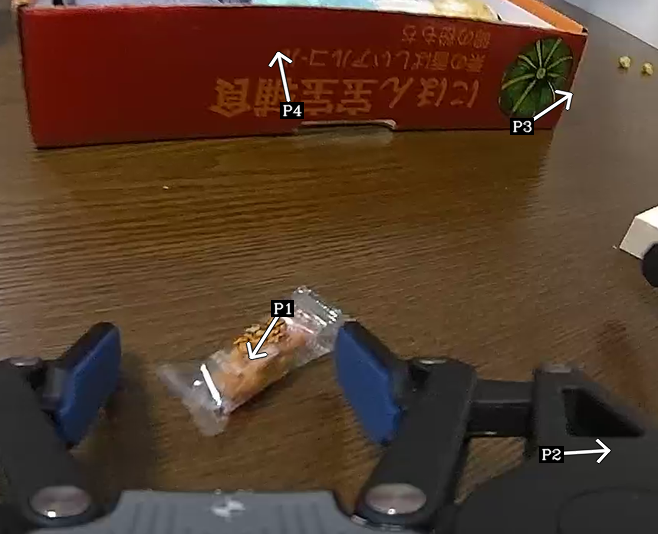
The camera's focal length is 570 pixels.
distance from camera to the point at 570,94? Estimated at 16.9 in.
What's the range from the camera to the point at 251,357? Close to 6.2 in.
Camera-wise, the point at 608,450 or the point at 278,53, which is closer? The point at 608,450 is nearer.
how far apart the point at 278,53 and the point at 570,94 Somewhere around 11.5 in.
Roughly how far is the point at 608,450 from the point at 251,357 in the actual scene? They're about 4.2 in apart.
